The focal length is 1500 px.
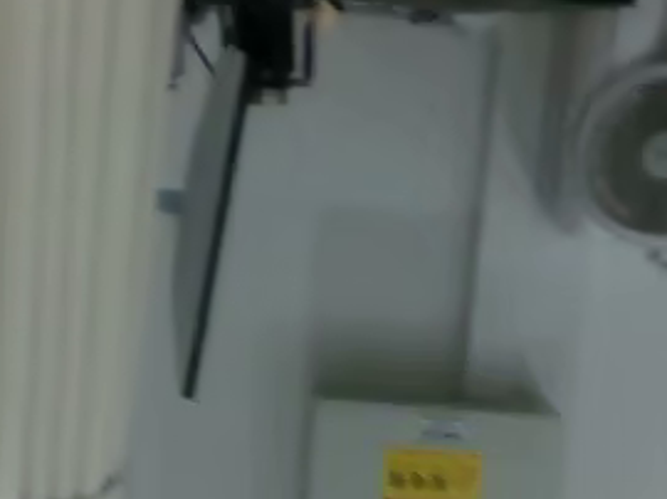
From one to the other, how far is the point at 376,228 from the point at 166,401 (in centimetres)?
54.4

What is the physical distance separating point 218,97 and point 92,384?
35.01 inches

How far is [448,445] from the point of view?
2.982 metres

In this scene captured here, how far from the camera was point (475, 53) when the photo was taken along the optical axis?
116.98 inches

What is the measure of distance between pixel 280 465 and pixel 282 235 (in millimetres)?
466

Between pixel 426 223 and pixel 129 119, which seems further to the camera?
pixel 426 223

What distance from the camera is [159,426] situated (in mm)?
3003

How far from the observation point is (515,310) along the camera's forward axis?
9.899 ft

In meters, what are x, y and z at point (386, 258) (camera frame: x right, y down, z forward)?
(0.105, 0.017, 2.996)

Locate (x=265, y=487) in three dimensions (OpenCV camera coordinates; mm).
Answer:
(-136, 484, 3021)

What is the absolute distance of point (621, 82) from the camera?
2750 millimetres

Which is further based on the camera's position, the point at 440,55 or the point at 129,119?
the point at 440,55

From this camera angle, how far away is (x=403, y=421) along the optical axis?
297.1 cm

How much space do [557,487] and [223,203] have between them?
1.660 m

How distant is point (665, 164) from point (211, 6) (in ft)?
3.637

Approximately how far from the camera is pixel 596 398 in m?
3.040

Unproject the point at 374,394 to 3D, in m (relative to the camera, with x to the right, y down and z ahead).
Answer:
(0.083, 0.290, 3.017)

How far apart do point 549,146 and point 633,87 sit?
0.281 m

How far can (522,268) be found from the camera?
3.011m

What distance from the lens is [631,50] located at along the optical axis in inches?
108.07

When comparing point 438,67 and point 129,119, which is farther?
point 438,67
